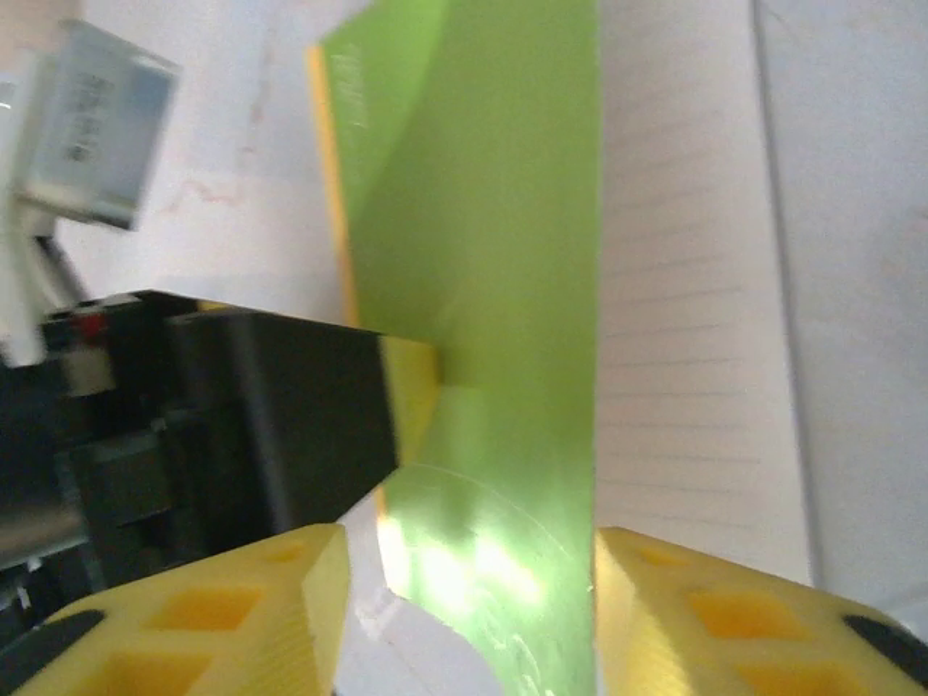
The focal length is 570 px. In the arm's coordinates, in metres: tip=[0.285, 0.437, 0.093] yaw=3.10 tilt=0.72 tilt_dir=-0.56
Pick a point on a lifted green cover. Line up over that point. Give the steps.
Lifted green cover: pixel (493, 290)
Where the gripper would land: (641, 442)
Error right in the image ≈ -0.046 m
Error up in the image ≈ 0.040 m
Image right, in the arm's axes = (cos(yaw), sin(yaw)) = (cos(3.10), sin(3.10)) = (-0.999, 0.042)
Image up, in the arm's axes = (-sin(yaw), cos(yaw)) = (-0.042, -0.999)
Move = error right × image right + error up × image up = -0.046 × (-0.999, 0.042) + 0.040 × (-0.042, -0.999) = (0.044, -0.042) m
Goal = tip + move = (0.285, 0.437) + (0.044, -0.042) = (0.329, 0.395) m
Length of the move = √(0.044² + (-0.042)²) = 0.061 m
Lined up before the move (within 0.02 m)? 0.061 ≥ 0.02, so no
